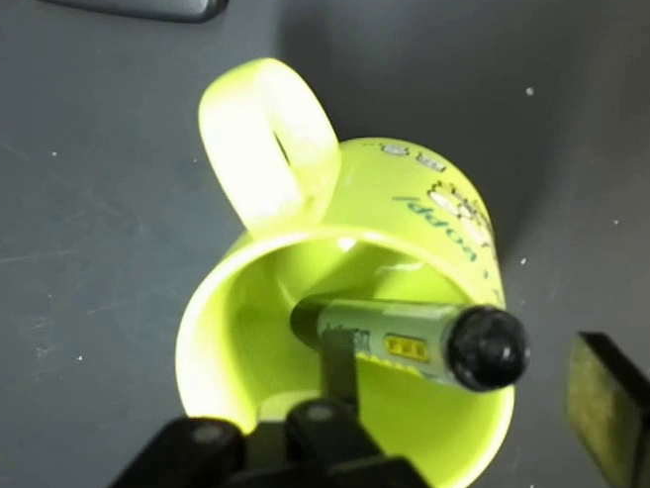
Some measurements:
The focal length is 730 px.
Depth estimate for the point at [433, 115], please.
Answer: 24.9 centimetres.
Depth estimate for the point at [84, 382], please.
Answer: 31.6 centimetres.
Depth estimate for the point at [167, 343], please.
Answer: 30.2 centimetres.
